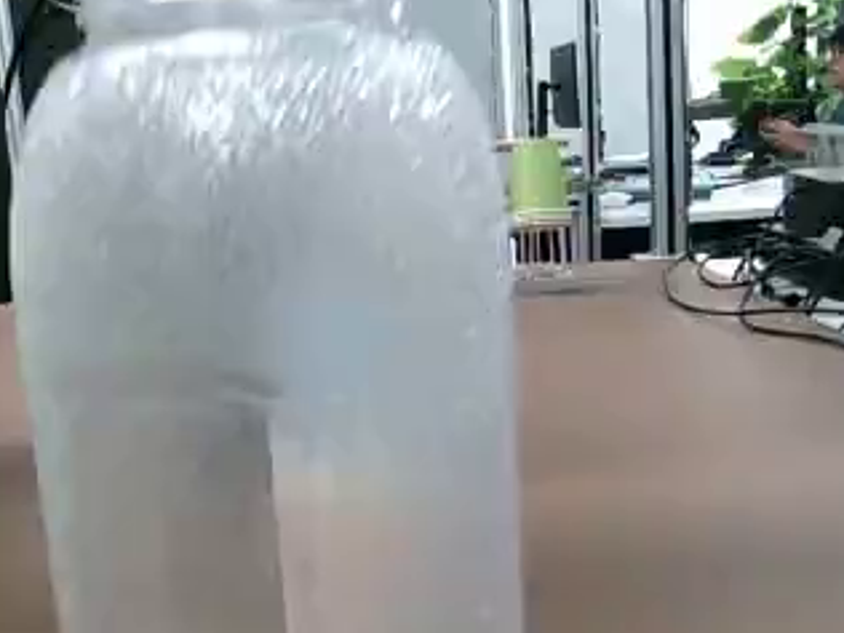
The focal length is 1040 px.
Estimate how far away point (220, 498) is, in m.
0.163
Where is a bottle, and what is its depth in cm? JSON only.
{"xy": [271, 476], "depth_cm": 16.4}
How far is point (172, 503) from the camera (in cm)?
16.3
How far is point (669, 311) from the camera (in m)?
1.092
